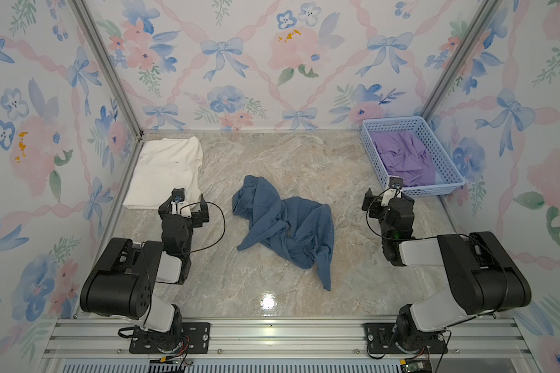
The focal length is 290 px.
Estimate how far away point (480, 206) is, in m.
0.912
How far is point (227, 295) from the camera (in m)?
0.826
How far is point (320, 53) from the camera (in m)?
0.998
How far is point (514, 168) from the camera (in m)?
0.788
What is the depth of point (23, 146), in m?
0.650
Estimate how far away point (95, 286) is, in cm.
45.7
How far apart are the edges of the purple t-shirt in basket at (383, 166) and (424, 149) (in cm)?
20.4
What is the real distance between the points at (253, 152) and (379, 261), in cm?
59.0
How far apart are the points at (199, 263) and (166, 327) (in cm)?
25.9
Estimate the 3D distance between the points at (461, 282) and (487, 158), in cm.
59.4
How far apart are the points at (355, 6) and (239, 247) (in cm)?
81.9
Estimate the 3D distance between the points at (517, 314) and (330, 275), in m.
0.493
